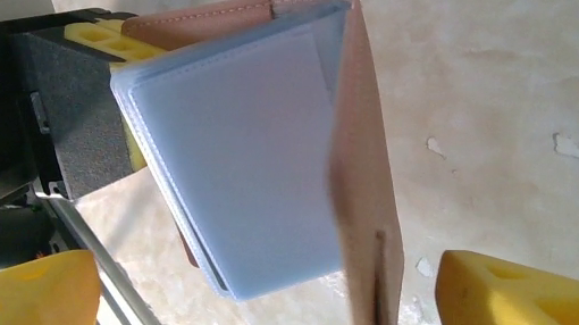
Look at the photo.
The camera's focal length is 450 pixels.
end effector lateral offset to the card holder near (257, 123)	left 3 mm
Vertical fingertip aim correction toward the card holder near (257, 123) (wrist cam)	up
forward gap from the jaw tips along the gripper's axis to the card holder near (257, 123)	26 mm
